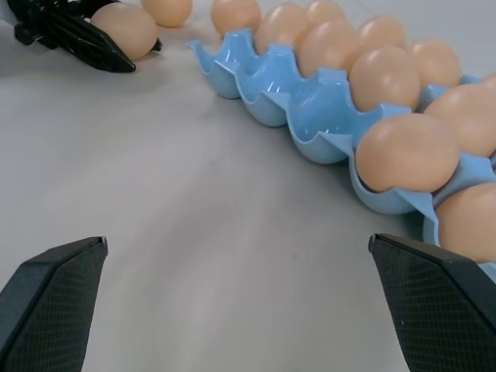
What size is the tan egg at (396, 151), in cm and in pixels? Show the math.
Physical span ≈ 4.5 cm
Edge pixels: (356, 151), (458, 153)
Span in pixels = sqrt((458 - 356)^2 + (153 - 151)^2) = 102 px
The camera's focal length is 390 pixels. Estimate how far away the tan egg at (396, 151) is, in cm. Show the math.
Distance = focal length * physical span / span in pixels = 390 * 4.5 / 102 = 17.2 cm
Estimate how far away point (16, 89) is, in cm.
26.6
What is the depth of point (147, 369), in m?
0.140
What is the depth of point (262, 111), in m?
0.234
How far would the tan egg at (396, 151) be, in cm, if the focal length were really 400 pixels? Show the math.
Distance = focal length * physical span / span in pixels = 400 * 4.5 / 102 = 17.6 cm
